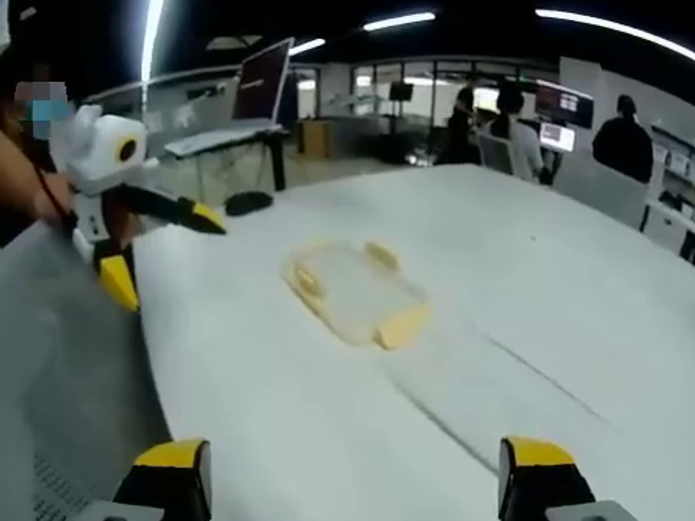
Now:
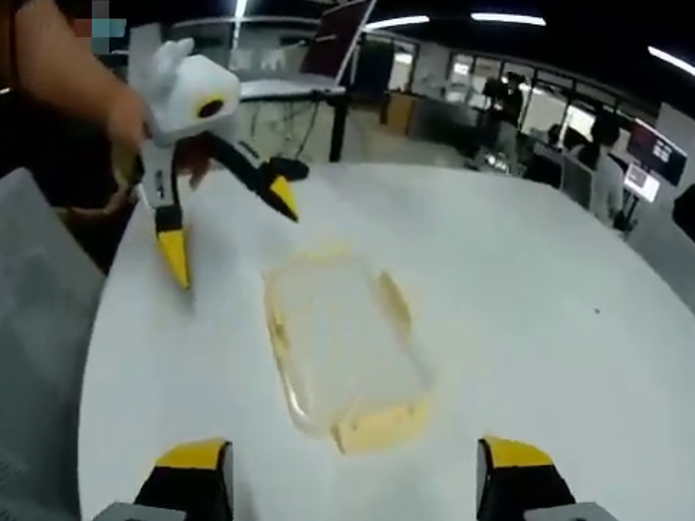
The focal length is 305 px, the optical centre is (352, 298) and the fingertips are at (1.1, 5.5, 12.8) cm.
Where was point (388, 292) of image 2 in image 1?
[375, 255]
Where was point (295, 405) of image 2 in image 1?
[339, 332]
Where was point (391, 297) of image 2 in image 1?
[378, 257]
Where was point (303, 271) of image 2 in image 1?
[306, 257]
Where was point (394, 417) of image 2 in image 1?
[411, 320]
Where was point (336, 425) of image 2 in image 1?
[378, 333]
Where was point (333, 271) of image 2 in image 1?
[327, 254]
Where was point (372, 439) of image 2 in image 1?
[404, 335]
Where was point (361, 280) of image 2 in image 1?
[349, 254]
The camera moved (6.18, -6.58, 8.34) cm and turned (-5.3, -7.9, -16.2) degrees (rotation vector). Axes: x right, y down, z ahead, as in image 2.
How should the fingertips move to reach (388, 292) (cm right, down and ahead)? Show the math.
In image 1: (375, 255)
Lens distortion: small
Without the rotation = (375, 255) rotated by (5.3, 7.9, 16.2) degrees = (434, 239)
Disparity in y = 239 - 292 = -53 px
Pixels from centre = 239 - 298 = -59 px
Depth = (focal length * move down - pixels from centre * move ahead) / disparity = (305 * (-6.58) - (-59) * 8.34) / (-53) = (-2006.9 - (-492.06)) / (-53) = -1514.84 / (-53) = 28.6 cm
Right of the camera = (x - centre x) * depth / focal length = (388 - 352) * 28.6 / 305 = 3.4 cm
Down from the camera = (y - centre y) * depth / focal length = (292 - 298) * 28.6 / 305 = -0.6 cm
From the fingertips = (right, down, depth) - fingertips = (3.4, -0.6, 28.6) - (1.1, 5.5, 12.8) = (2.3, -6.1, 15.8) cm
Would closing now pinch that exact spot? no
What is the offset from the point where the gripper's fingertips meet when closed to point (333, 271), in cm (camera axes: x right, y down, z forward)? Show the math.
In image 1: (327, 254)
Lens distortion: small
Without the rotation = (327, 254) rotated by (5.3, 7.9, 16.2) degrees = (386, 226)
Disparity in x = 386 - 333 = 53 px
Pixels from centre = 386 - 352 = 34 px
Depth = (focal length * move right - pixels from centre * move ahead) / disparity = (305 * 6.18 - 34 * 8.34) / 53 = (1884.9 - 283.56) / 53 = 1601.34 / 53 = 30.2 cm
Right of the camera = (x - centre x) * depth / focal length = (333 - 352) * 30.2 / 305 = -1.9 cm
Down from the camera = (y - centre y) * depth / focal length = (271 - 298) * 30.2 / 305 = -2.7 cm
From the fingertips = (right, down, depth) - fingertips = (-1.9, -2.7, 30.2) - (1.1, 5.5, 12.8) = (-3.0, -8.2, 17.4) cm
Would closing now pinch that exact spot? no
